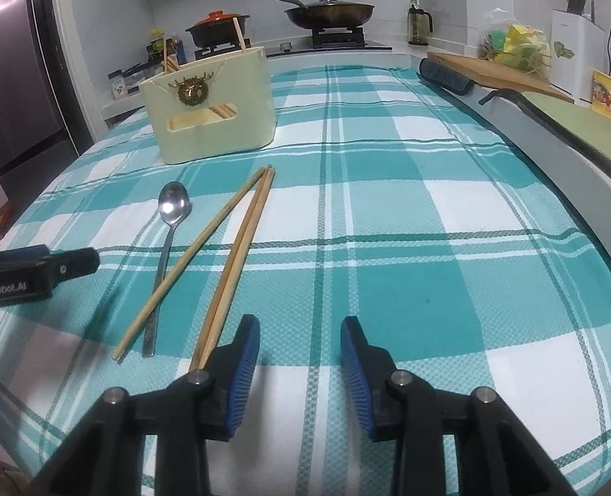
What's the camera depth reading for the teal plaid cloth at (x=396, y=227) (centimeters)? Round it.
~21cm
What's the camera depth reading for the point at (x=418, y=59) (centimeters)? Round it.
~57cm
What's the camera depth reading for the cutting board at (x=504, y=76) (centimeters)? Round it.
~33cm
